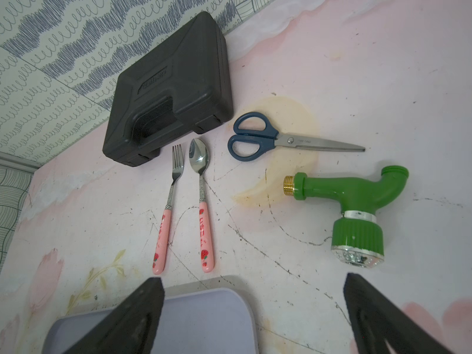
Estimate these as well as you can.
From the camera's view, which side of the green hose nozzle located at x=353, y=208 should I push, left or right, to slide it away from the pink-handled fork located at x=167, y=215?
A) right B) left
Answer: B
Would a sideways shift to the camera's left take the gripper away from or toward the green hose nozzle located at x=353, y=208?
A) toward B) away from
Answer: B
